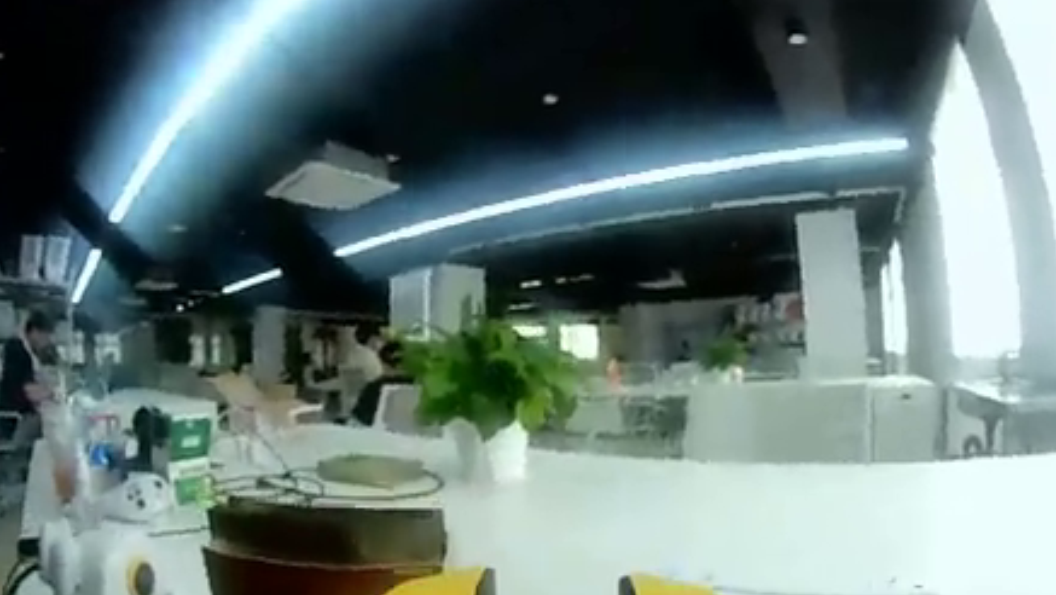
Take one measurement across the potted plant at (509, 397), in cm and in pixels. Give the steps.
Physical span ≈ 28.7 cm
Opposite edges: (426, 420), (575, 379)
Span in pixels = √((575 - 426)² + (420 - 379)²) = 155 px
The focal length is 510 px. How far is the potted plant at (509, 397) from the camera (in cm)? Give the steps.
Distance from the camera = focal length · physical span / span in pixels = 510 · 28.7 / 155 = 94.4 cm
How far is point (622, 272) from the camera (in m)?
5.61
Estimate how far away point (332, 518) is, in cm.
20.5
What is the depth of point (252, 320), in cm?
506.0
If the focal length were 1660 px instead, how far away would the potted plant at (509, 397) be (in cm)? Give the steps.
Distance from the camera = focal length · physical span / span in pixels = 1660 · 28.7 / 155 = 307.4 cm
